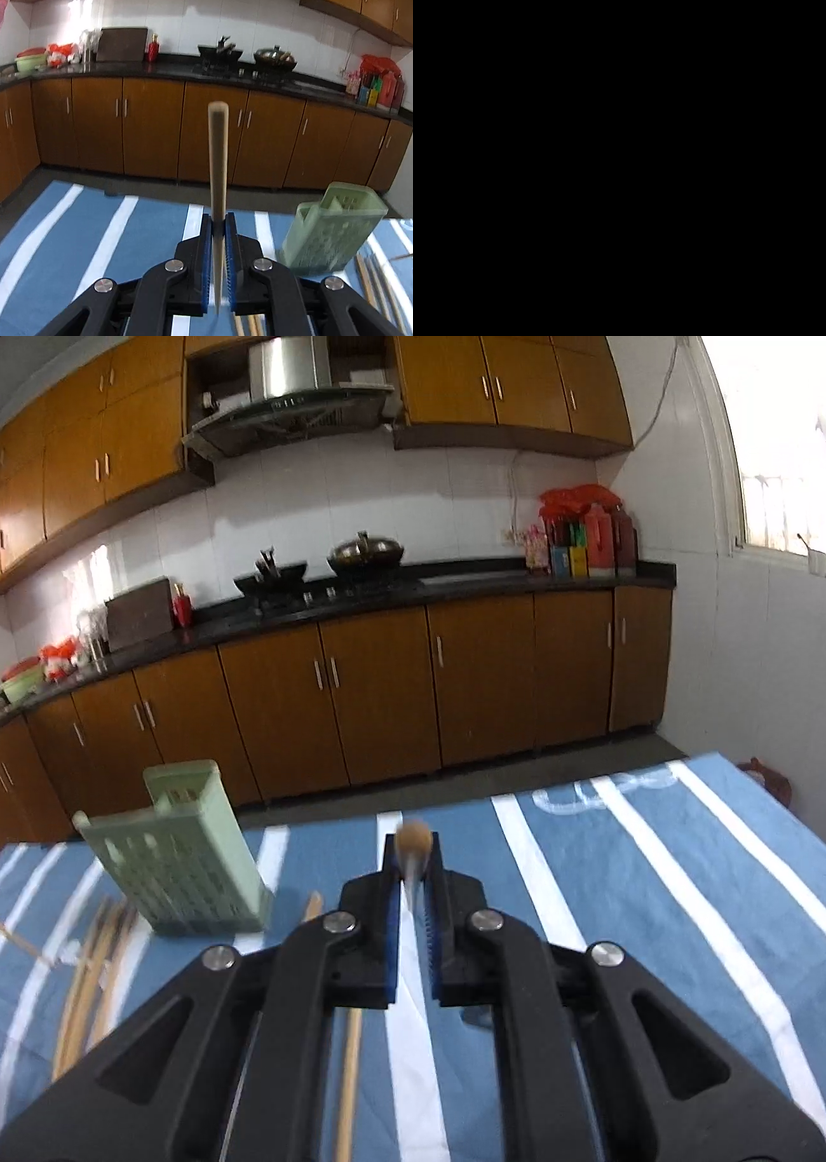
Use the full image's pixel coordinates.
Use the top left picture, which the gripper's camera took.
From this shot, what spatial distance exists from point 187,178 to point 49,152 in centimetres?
112.2

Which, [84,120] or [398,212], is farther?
[398,212]

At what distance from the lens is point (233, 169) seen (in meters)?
1.567

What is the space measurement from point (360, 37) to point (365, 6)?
1.601 ft

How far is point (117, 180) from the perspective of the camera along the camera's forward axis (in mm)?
1575

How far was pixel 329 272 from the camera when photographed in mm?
327

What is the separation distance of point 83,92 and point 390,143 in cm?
234.0

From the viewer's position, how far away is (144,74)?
48.86 inches

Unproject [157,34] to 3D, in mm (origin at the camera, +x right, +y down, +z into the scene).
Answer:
(-409, -1077, 1609)

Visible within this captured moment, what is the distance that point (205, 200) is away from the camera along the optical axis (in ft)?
5.001

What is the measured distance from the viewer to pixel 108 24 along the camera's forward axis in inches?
60.56

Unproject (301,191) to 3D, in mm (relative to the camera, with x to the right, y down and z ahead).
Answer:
(753, 194, 1722)

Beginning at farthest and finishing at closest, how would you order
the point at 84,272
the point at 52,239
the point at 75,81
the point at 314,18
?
the point at 314,18 → the point at 75,81 → the point at 52,239 → the point at 84,272

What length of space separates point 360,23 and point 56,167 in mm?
2852

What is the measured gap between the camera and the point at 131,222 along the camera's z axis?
394 mm

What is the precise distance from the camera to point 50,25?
58.02 inches

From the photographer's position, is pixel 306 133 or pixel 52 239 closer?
pixel 52 239
